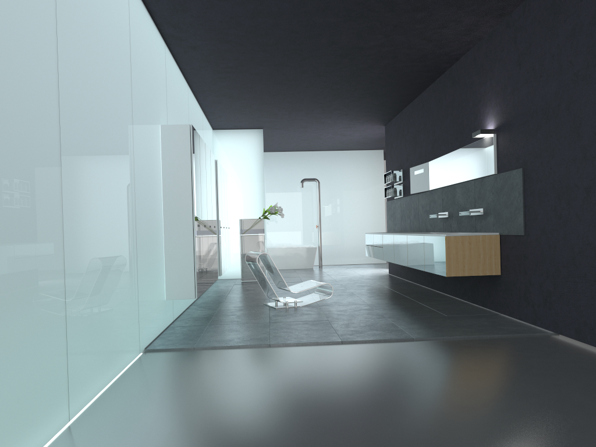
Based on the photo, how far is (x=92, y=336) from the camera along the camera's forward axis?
3.82 metres

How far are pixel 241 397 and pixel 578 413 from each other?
2251mm

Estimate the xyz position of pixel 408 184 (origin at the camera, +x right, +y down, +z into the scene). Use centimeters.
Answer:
(239, -108, 1114)

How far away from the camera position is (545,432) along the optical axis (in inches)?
118

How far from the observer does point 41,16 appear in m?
3.10

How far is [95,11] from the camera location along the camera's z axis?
162 inches

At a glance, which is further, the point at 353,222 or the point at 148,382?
the point at 353,222

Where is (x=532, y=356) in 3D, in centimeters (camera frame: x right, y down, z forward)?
(214, 111, 471)

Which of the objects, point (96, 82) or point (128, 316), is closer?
point (96, 82)

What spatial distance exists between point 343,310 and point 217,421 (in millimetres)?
4389

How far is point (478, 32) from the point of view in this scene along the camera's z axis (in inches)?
273

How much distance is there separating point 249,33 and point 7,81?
180 inches

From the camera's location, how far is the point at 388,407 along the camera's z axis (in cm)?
349

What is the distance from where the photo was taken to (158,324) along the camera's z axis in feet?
20.0

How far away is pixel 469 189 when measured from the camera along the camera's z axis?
777cm

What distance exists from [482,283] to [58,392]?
19.5ft

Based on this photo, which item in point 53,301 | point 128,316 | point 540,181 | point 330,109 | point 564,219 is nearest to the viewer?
point 53,301

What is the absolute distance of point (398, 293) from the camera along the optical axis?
30.7 feet

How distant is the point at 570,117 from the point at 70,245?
4754mm

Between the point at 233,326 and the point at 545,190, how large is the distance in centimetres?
400

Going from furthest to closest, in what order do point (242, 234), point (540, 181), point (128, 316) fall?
point (242, 234)
point (540, 181)
point (128, 316)

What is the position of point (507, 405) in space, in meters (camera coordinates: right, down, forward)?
(1.40, 1.14, 3.46)

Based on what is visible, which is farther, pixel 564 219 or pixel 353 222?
pixel 353 222
